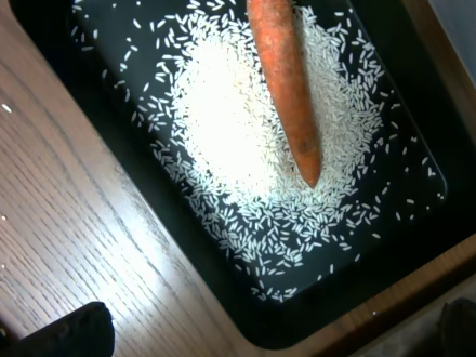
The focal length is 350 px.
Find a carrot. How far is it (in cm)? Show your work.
Position in the image: (286, 64)
Edge pixels: (271, 95), (308, 88)
Size in the image = √((308 − 271)² + (95 − 88)²) = 38 px
True size ≈ 2.4 cm
Depth = focal length × true size / size in the image = 350 × 2.4 / 38 = 22.1 cm
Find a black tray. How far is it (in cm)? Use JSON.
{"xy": [278, 324], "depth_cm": 25.1}
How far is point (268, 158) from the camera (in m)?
0.244
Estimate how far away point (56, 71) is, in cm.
19.6
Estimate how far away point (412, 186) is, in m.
0.255
